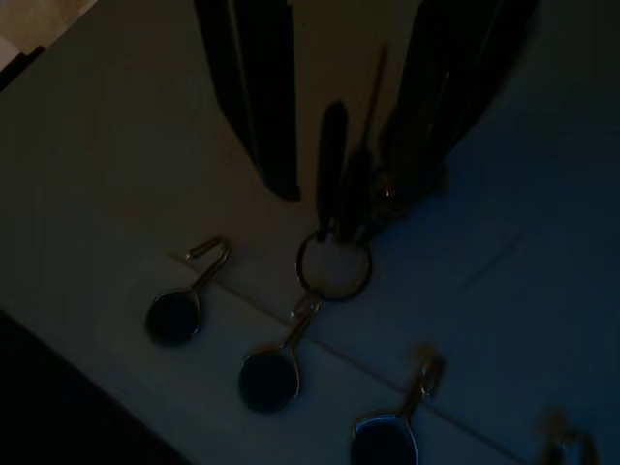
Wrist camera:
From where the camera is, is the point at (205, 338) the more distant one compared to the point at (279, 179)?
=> yes
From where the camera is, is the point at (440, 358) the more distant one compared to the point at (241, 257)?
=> no
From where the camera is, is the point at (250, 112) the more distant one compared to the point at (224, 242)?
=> no
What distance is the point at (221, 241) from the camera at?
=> 16.6 cm
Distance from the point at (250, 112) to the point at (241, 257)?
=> 8.9 cm
